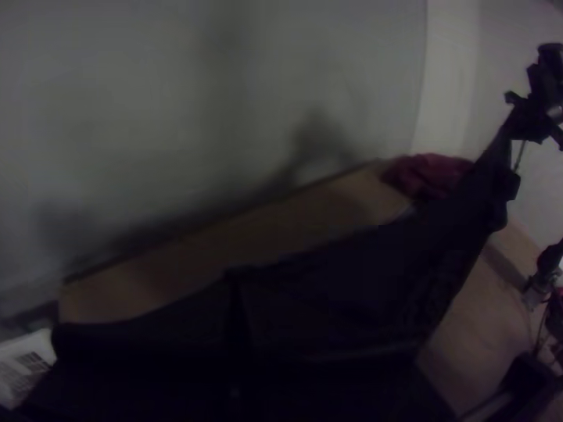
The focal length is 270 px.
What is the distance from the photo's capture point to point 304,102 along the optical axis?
2.415 feet

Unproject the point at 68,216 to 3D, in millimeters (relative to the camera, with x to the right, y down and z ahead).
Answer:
(-502, 10, 497)

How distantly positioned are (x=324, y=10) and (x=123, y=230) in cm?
82.3

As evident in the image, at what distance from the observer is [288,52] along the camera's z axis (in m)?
0.620

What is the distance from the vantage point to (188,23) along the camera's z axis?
0.446m

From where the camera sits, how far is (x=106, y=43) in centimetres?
36.9

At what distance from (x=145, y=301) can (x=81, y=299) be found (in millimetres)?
157

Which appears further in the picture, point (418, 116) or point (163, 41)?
point (418, 116)

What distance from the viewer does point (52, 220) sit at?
1.555 ft

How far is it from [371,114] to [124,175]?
859 millimetres

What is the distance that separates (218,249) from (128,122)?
0.347 m

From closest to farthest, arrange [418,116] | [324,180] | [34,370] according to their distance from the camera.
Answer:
[34,370]
[324,180]
[418,116]

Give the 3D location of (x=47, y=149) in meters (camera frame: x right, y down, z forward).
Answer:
(-0.482, -0.136, 0.397)

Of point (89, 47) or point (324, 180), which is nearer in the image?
point (89, 47)

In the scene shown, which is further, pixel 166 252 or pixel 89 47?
pixel 166 252

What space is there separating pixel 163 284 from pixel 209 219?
29.5cm

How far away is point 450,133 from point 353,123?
111.1 cm

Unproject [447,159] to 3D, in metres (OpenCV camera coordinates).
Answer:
(0.586, -0.175, 0.800)

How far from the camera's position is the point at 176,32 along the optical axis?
44.3 cm

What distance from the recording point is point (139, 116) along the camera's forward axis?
0.497 m

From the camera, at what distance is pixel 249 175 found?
762mm

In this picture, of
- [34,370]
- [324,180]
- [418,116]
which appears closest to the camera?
[34,370]

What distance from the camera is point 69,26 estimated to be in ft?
0.984
